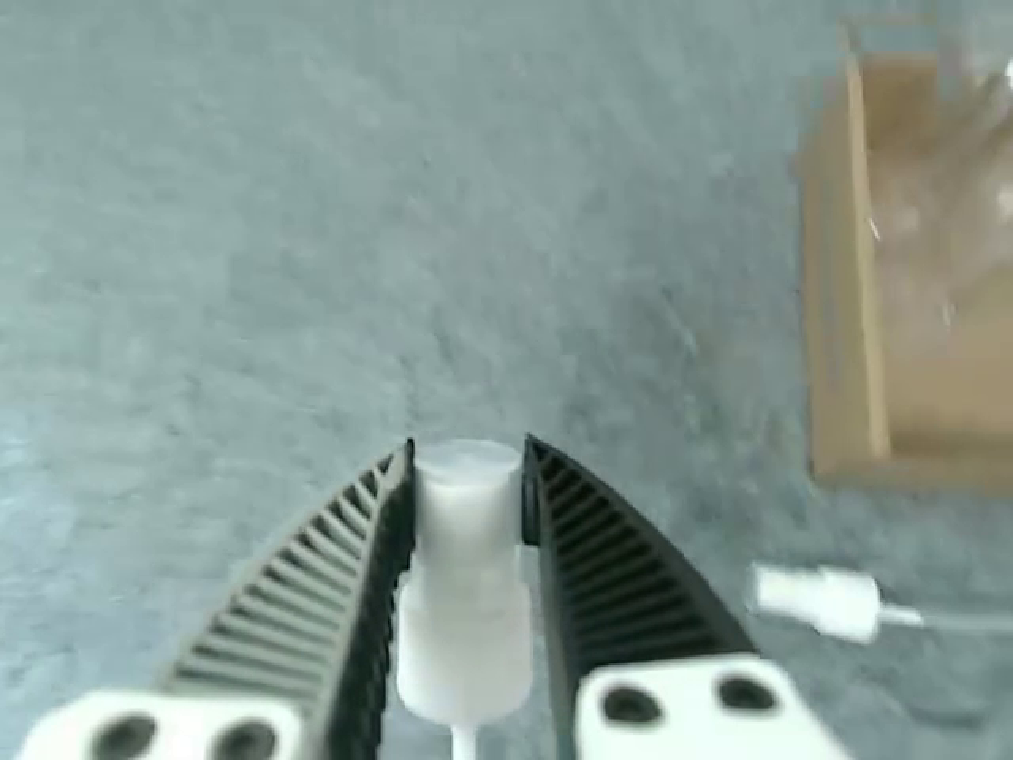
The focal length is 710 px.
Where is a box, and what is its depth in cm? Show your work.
Pixel: (863, 269)
Edges: (904, 53), (904, 488)
Size in the image = 488 − 53 = 435 px
True size ≈ 18.5 cm
Distance = focal length × true size ÷ size in the image = 710 × 18.5 ÷ 435 = 30.2 cm
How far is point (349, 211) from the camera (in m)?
0.36
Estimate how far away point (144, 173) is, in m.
0.38
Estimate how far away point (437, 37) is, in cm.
41.3
